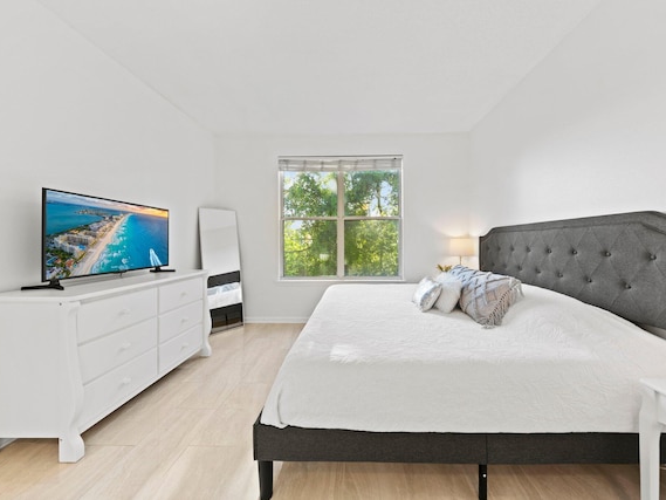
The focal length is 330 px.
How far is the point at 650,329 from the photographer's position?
157cm

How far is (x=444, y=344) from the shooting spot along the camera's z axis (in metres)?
1.52

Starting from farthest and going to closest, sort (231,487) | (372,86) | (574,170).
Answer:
(372,86), (574,170), (231,487)

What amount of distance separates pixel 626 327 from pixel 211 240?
3.81 metres

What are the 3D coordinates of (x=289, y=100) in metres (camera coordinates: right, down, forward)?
(-0.41, -1.45, 3.17)

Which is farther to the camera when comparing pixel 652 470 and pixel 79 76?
pixel 79 76

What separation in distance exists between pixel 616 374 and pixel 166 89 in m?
3.78

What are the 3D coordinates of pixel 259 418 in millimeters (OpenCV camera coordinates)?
(-306, 708, 1387)

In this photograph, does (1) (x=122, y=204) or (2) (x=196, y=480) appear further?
(1) (x=122, y=204)

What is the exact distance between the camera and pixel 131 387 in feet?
6.99

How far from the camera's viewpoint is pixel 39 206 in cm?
204

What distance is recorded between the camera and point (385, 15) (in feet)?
6.55

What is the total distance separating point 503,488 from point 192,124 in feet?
13.7

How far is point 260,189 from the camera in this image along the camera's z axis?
428cm

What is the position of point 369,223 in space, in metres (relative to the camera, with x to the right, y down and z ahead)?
(0.50, -0.36, 4.36)

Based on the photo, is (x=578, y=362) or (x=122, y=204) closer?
(x=578, y=362)

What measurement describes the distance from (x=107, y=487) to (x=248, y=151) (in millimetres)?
3623

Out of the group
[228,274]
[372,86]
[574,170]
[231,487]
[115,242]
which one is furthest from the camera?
[228,274]

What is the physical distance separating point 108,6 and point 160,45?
383 mm

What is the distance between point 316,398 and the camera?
52.5 inches

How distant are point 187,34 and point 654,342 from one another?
3119 millimetres

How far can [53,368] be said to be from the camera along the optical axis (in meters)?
1.68

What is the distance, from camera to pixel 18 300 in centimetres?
166
